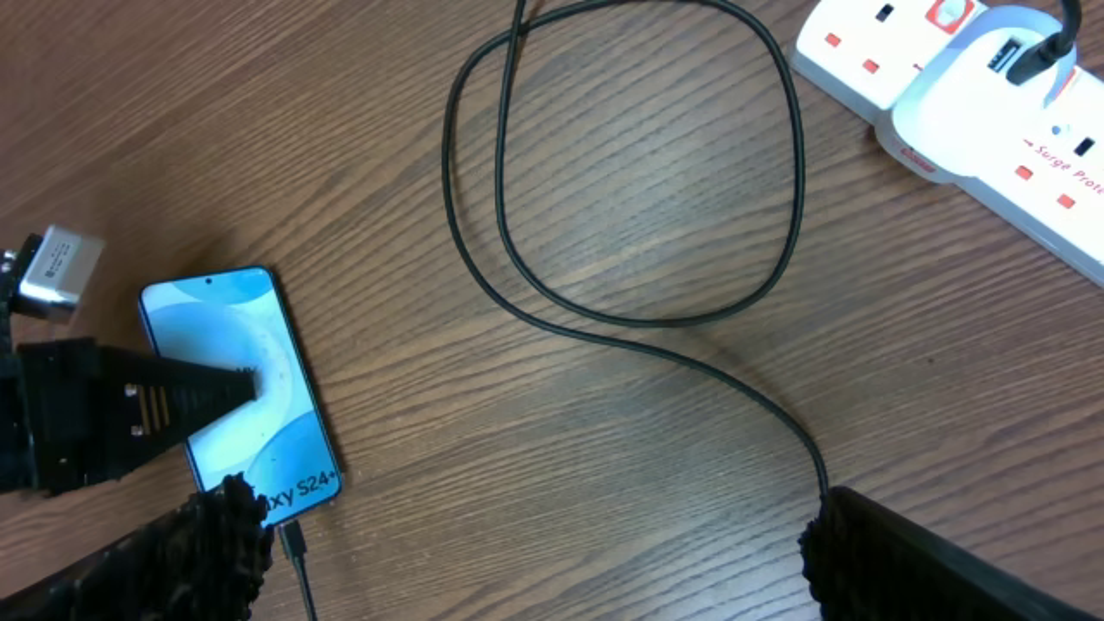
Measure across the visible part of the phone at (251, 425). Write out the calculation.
Real span ≈ 15.8 cm
Edges: (203, 276), (282, 519)
Span in pixels = √((282 - 203)² + (519 - 276)²) = 256 px
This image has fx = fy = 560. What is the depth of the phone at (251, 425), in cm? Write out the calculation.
Distance = focal length · real span / span in pixels = 560 · 15.8 / 256 = 34.6 cm
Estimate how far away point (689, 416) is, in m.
0.326
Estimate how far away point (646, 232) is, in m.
0.322
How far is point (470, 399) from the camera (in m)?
0.354
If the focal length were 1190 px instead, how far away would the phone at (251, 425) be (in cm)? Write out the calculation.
Distance = focal length · real span / span in pixels = 1190 · 15.8 / 256 = 73.4 cm
